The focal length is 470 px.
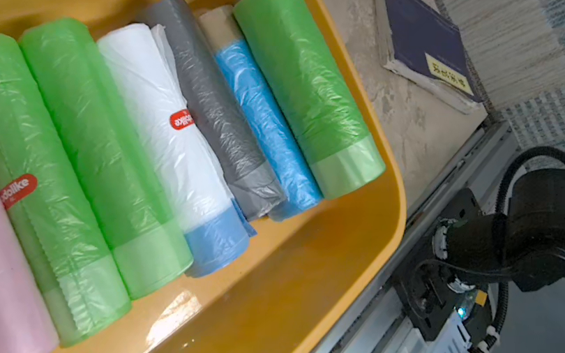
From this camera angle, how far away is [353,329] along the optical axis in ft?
1.340

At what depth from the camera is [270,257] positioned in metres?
0.355

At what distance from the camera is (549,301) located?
2.152 feet

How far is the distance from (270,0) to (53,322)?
225mm

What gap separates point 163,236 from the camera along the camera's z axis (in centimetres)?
25.1

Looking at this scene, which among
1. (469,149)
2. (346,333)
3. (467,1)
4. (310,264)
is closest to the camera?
(310,264)

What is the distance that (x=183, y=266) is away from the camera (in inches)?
10.03

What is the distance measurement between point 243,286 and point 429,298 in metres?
0.213

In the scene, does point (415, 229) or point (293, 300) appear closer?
point (293, 300)

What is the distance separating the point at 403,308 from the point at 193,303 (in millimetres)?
228

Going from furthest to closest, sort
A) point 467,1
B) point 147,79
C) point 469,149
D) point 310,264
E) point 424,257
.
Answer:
point 467,1 → point 469,149 → point 424,257 → point 310,264 → point 147,79

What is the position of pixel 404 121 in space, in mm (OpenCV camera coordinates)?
(132, -58, 534)

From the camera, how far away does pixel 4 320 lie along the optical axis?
0.647 ft

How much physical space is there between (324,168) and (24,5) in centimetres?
20.6

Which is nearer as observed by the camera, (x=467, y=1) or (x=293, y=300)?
(x=293, y=300)

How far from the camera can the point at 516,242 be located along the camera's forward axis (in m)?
0.430

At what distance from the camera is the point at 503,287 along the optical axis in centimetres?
54.9

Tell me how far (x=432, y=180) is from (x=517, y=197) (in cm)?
10.8

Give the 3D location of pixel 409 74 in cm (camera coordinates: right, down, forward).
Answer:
(14.1, -11.0, 55.0)

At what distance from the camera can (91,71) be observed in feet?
0.809

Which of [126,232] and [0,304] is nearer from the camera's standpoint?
[0,304]

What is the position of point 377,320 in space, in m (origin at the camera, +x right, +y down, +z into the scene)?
(0.081, 0.119, 0.430)

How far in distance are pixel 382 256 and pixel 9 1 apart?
270 millimetres
